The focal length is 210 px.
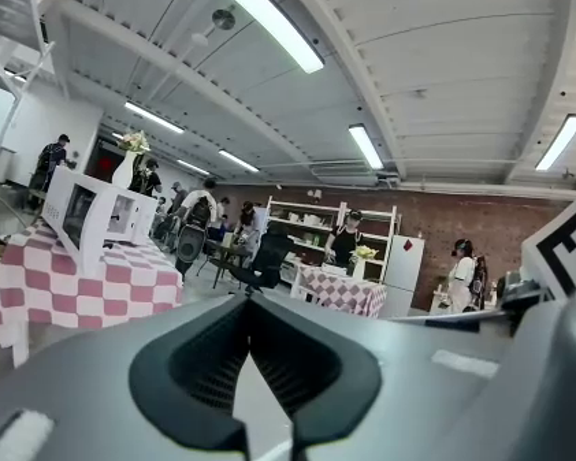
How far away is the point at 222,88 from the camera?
249.1 cm

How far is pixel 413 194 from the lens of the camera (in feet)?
13.15

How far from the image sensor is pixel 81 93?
2.40 meters

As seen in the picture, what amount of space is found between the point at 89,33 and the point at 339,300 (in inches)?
177.53

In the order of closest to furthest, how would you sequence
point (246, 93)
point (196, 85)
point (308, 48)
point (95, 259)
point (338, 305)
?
point (95, 259)
point (308, 48)
point (338, 305)
point (196, 85)
point (246, 93)

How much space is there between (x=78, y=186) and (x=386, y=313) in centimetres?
407.0

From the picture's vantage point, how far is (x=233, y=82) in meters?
2.36

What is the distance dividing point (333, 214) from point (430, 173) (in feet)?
7.08

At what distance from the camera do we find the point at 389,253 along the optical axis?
3.58 meters

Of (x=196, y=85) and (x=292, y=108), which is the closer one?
(x=196, y=85)

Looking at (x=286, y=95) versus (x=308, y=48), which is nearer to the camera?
(x=308, y=48)

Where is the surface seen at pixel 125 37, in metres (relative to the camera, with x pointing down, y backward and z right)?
(-2.271, -1.309, -1.873)

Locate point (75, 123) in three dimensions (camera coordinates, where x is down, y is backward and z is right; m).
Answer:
(-2.135, -2.590, -4.457)

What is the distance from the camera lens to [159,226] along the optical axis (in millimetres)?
3395

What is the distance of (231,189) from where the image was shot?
4.94m

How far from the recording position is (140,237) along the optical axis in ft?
2.78

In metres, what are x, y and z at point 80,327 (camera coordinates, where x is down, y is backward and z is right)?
(0.368, -0.467, -0.670)

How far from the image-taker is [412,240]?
3434 mm

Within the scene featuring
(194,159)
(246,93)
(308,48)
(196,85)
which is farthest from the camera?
(194,159)

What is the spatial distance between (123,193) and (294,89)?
2.52 metres

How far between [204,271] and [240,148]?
2.90 metres

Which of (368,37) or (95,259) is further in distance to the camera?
(368,37)

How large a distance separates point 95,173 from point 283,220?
4573 millimetres
